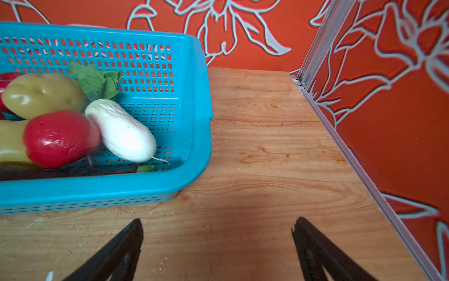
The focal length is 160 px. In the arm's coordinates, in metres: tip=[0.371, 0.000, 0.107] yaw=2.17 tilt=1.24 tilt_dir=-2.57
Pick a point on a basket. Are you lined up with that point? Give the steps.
Basket: at (194, 122)
Where the gripper would land if lowered vertically: (211, 256)
Error right in the picture ≈ -0.021 m
Error up in the picture ≈ 0.074 m
Picture right, in the arm's axes = (cos(yaw), sin(yaw)) = (cos(2.17), sin(2.17)) = (-0.564, 0.826)
Picture up, in the arm's axes = (-sin(yaw), cos(yaw)) = (-0.826, -0.564)
Move = error right · picture right + error up · picture up = -0.021 · (-0.564, 0.826) + 0.074 · (-0.826, -0.564) = (-0.049, -0.059) m
Goal = tip + move = (0.371, 0.000) + (-0.049, -0.059) = (0.322, -0.059) m
Distance to move = √((-0.049)² + (-0.059)²) = 0.077 m
Lined up (within 0.02 m)? 0.077 ≥ 0.02, so no
